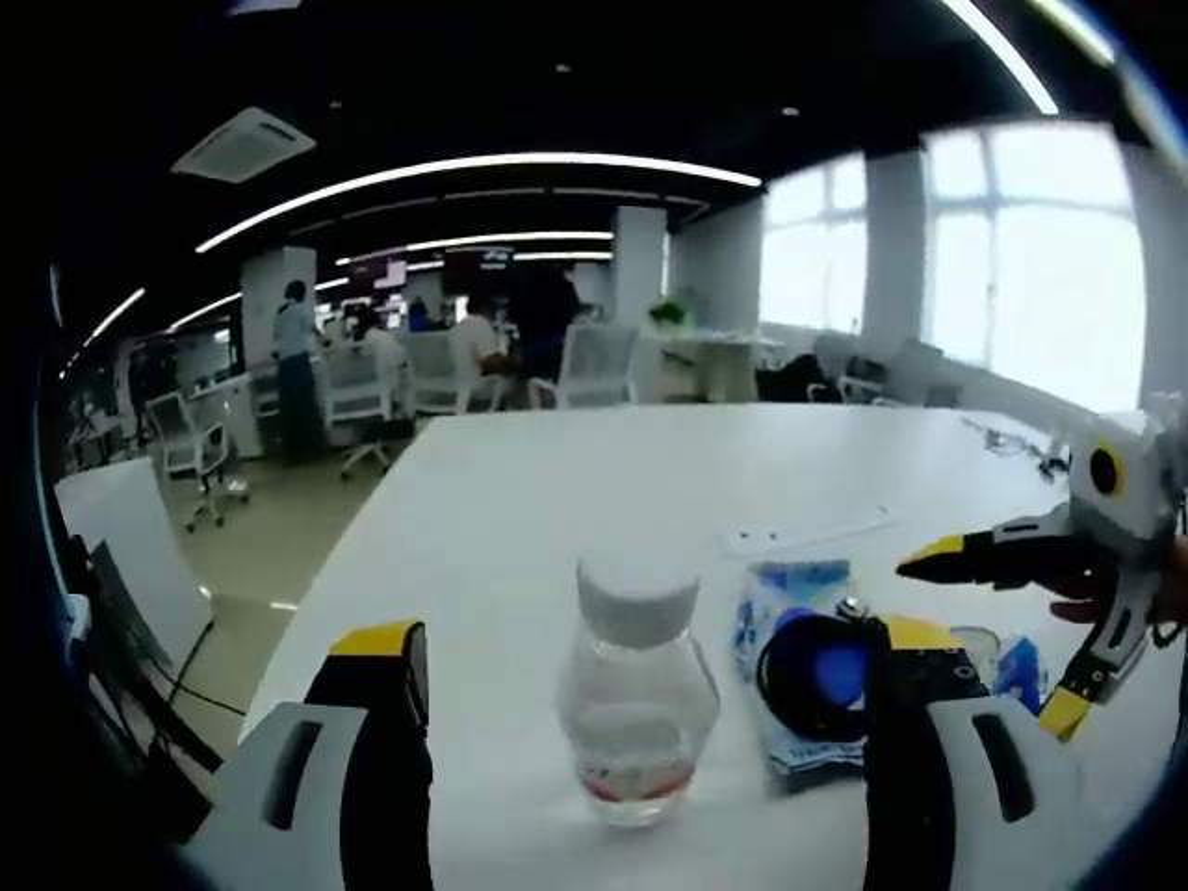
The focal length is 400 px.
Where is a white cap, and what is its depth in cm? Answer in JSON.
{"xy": [637, 598], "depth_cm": 9.3}
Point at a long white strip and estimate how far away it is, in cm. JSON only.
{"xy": [591, 158], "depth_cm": 314.7}
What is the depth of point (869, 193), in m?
2.31
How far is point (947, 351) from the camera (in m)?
2.00
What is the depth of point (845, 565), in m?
0.33
